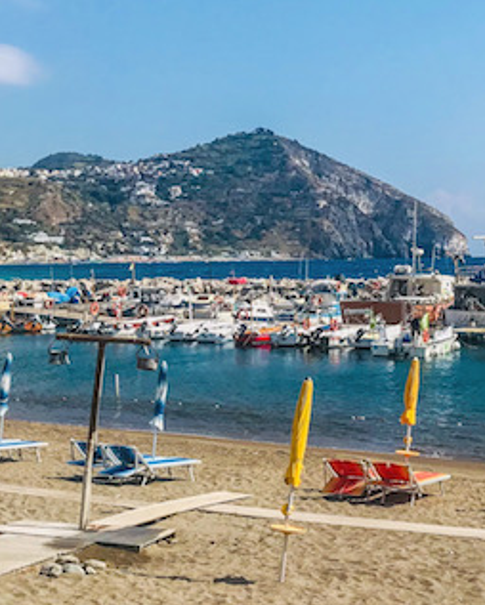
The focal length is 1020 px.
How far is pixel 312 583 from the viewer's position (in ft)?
41.9

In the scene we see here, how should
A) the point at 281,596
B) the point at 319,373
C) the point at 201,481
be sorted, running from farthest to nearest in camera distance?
the point at 319,373
the point at 201,481
the point at 281,596

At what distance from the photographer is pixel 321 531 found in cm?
1613

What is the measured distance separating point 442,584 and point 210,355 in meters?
51.8

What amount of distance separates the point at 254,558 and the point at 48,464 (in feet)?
31.3

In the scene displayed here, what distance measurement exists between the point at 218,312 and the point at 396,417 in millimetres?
40690

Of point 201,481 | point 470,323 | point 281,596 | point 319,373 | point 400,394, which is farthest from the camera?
point 470,323

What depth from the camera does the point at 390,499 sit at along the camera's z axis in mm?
19703

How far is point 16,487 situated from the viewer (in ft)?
62.2

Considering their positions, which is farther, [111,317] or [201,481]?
[111,317]

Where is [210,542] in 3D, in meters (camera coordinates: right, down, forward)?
(-0.45, 3.45, 14.84)

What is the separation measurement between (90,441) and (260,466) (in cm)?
1186

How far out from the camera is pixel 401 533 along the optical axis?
16116mm

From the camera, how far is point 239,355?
64.3m

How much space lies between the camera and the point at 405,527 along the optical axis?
16.5 metres

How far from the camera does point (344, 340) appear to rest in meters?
64.6

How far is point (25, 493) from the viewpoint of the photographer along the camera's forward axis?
1833 centimetres

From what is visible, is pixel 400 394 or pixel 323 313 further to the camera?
pixel 323 313

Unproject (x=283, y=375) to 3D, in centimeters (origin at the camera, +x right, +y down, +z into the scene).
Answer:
(218, 385, 5447)

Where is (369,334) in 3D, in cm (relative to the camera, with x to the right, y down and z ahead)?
(795, 203, 6401)

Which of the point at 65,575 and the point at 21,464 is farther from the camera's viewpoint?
the point at 21,464

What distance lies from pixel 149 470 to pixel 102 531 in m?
6.33

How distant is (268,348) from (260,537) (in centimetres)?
5244
